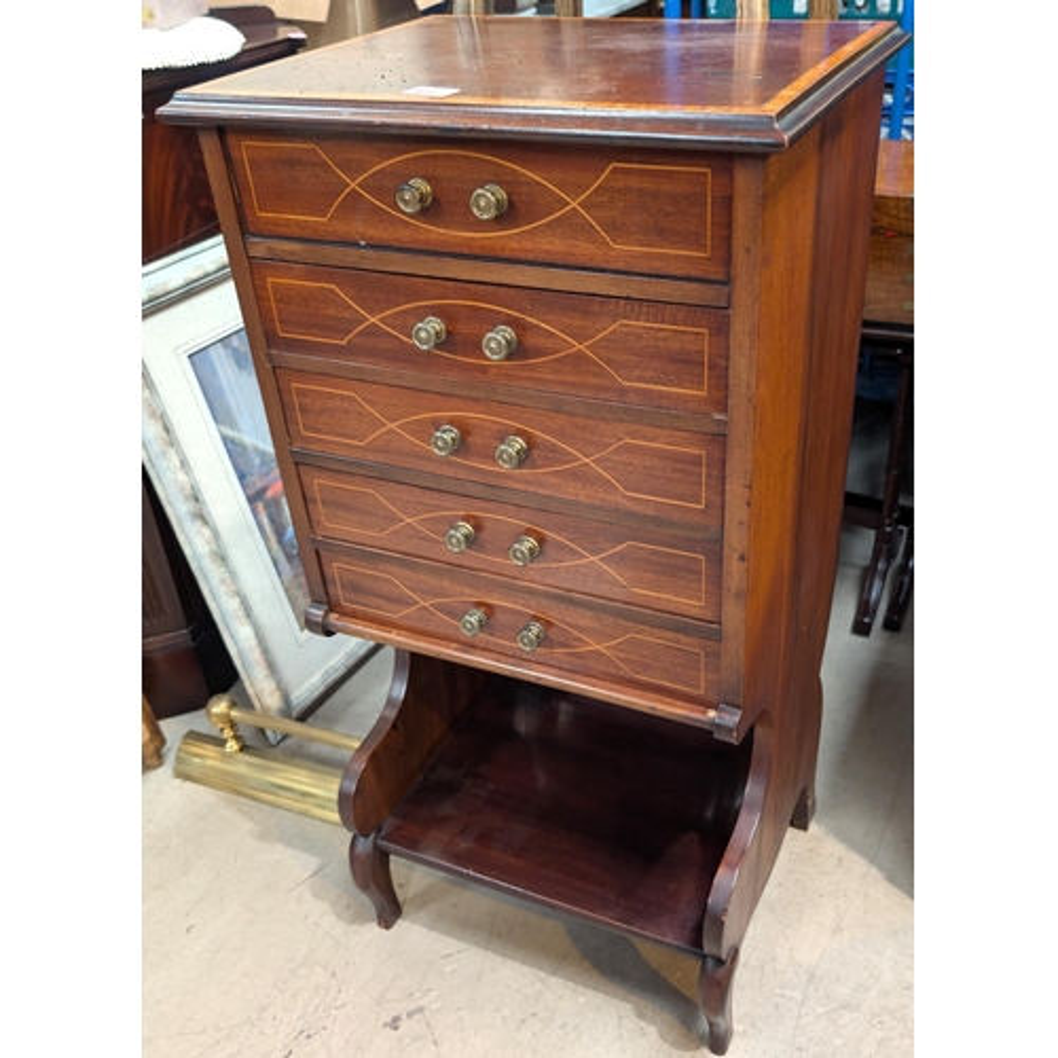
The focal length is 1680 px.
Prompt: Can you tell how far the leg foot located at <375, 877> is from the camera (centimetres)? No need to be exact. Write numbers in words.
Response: one hundred eighty-four centimetres

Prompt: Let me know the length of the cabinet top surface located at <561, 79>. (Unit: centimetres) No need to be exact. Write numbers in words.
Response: sixty-two centimetres

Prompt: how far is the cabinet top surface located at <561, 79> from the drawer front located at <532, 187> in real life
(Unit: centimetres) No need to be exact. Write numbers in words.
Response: twelve centimetres

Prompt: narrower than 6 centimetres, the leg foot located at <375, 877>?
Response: yes

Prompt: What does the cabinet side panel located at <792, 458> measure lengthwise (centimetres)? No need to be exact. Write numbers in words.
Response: seventy-eight centimetres

